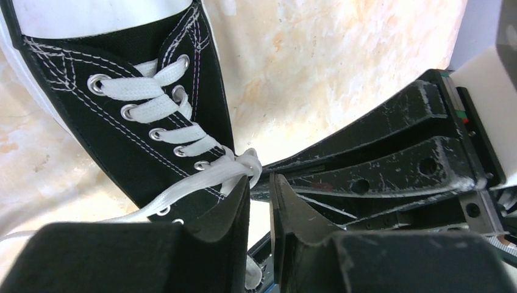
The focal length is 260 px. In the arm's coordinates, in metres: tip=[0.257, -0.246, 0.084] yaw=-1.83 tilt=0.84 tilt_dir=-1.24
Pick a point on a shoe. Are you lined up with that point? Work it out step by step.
Shoe: at (113, 61)
Where the gripper would land if lowered straight down: (243, 168)
Error right in the picture ≈ -0.056 m
Error up in the picture ≈ 0.068 m
Picture right, in the arm's axes = (cos(yaw), sin(yaw)) = (cos(-1.83), sin(-1.83)) = (-0.256, -0.967)
Picture up, in the arm's axes = (-sin(yaw), cos(yaw)) = (0.967, -0.256)
Move = error right · picture right + error up · picture up = -0.056 · (-0.256, -0.967) + 0.068 · (0.967, -0.256) = (0.080, 0.037) m
Goal = tip + move = (0.257, -0.246) + (0.080, 0.037) = (0.337, -0.209) m
Length of the move = √(0.080² + 0.037²) = 0.088 m
Lined up (within 0.02 m)? 0.088 ≥ 0.02, so no
